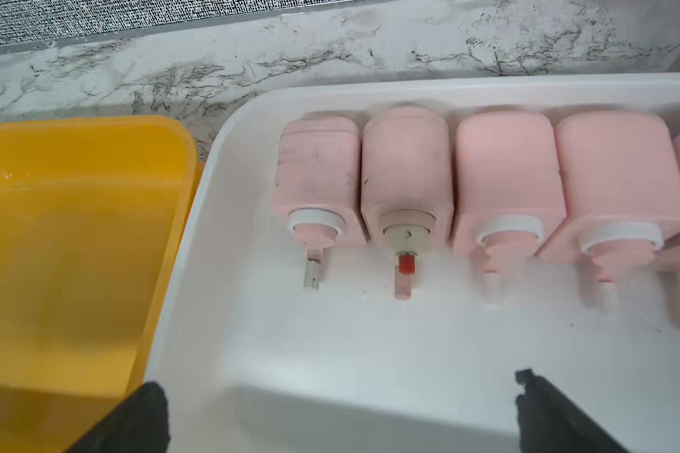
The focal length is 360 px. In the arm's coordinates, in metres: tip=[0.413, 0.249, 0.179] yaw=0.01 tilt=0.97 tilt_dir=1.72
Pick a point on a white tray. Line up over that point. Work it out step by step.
White tray: at (397, 361)
Going straight down, the gripper lands at: (392, 406)
Error right in the picture ≈ 0.004 m
Error up in the picture ≈ 0.025 m
Picture right, in the arm's axes = (cos(yaw), sin(yaw)) = (cos(0.01), sin(0.01)) = (1.000, 0.010)
Picture up, in the arm's axes = (-sin(yaw), cos(yaw)) = (-0.010, 1.000)
Move = error right × picture right + error up × picture up = 0.004 × (1.000, 0.010) + 0.025 × (-0.010, 1.000) = (0.004, 0.025) m
Goal = tip + move = (0.413, 0.249) + (0.004, 0.025) = (0.417, 0.274) m
Length of the move = √(0.004² + 0.025²) = 0.025 m
Lined up to begin with (within 0.02 m)? 0.025 ≥ 0.02, so no
